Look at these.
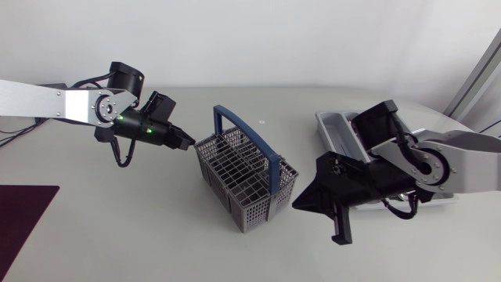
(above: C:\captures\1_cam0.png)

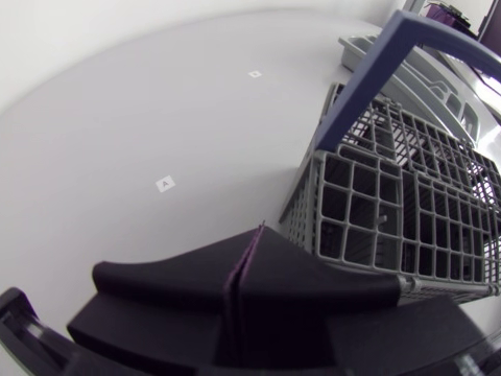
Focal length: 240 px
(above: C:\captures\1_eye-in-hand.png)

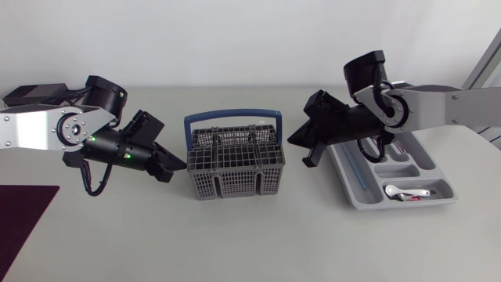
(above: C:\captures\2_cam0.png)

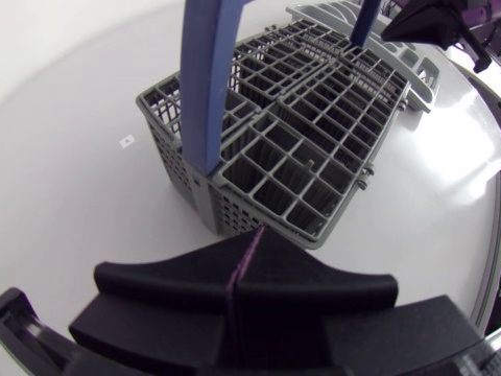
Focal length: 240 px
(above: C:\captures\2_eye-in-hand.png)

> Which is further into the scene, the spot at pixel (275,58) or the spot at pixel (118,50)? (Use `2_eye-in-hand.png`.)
Farther: the spot at pixel (118,50)
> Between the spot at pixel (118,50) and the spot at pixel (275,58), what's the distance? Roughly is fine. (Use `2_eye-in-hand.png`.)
I'd say 379 mm.
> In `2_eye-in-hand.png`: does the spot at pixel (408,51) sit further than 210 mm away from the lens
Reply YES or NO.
YES
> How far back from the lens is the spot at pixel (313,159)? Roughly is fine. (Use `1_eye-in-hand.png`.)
131 mm or so.
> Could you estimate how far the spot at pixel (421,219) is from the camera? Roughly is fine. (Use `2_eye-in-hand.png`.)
It's about 252 mm away.
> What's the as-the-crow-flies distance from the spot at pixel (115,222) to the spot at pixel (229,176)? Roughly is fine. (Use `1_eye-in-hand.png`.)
Straight line: 135 mm.
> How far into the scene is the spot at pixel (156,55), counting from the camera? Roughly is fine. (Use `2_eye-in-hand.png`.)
That's 352 mm.
